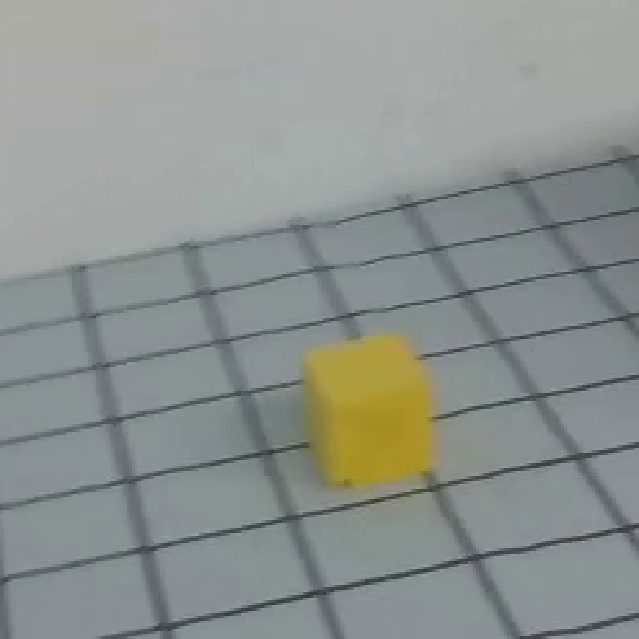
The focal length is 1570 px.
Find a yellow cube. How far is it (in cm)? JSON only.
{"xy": [363, 386], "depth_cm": 47.7}
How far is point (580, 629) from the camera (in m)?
0.430
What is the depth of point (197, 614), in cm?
45.5
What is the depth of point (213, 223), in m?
0.639
